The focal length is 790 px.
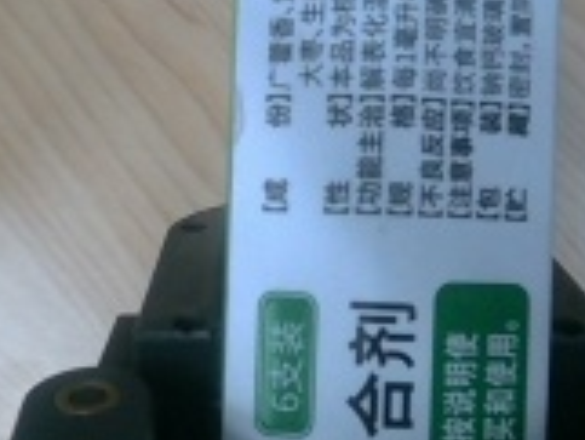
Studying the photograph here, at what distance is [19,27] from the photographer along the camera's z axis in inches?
9.56

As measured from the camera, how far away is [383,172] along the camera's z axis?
0.07m

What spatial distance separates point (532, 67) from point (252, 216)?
0.095ft

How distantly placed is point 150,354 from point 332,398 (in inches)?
0.75

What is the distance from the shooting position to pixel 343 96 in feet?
0.24

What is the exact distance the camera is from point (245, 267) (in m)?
0.07

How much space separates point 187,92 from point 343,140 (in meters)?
0.18

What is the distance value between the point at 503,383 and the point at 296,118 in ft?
0.10

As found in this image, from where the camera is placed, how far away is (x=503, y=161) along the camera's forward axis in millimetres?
73

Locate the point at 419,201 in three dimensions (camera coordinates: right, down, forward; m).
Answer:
(0.012, -0.002, 0.073)

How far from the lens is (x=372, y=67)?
0.07 m

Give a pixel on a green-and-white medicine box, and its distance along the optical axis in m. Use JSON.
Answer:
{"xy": [405, 252], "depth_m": 0.073}

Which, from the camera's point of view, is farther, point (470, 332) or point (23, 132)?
point (23, 132)

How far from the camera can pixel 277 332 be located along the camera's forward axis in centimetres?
7.2

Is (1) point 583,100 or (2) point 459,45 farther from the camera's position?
(1) point 583,100

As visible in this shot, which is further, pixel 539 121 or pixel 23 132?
pixel 23 132

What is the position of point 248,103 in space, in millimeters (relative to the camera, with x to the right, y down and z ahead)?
(-4, -11, 73)

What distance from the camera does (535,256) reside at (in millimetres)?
73
